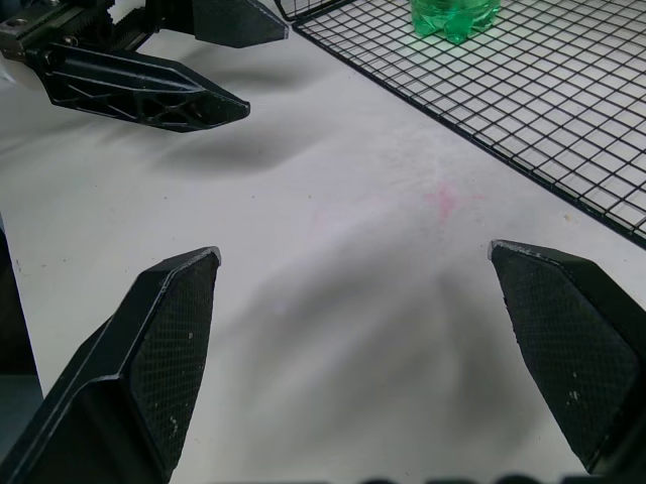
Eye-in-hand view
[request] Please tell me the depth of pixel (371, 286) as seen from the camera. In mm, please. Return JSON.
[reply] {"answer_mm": 161}
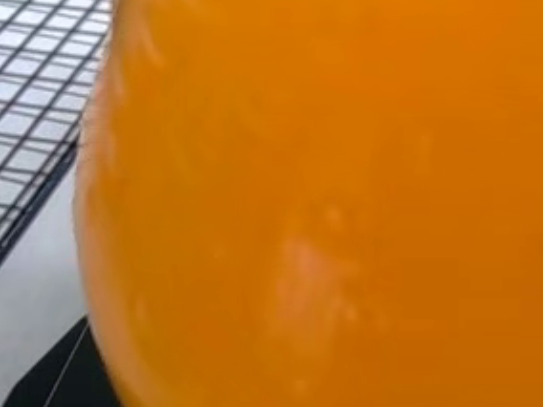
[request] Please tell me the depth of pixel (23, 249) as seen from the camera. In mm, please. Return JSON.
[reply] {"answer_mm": 207}
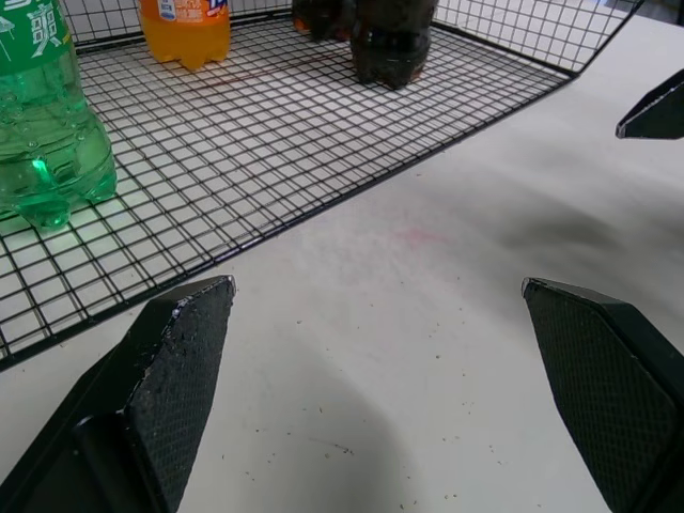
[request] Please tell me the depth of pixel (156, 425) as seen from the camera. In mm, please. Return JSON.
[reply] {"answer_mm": 64}
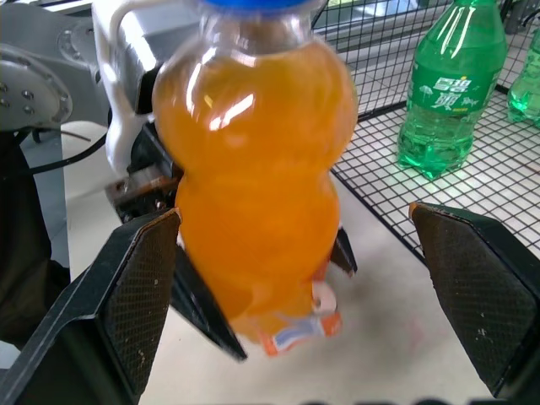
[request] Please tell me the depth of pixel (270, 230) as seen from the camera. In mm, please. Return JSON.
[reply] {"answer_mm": 104}
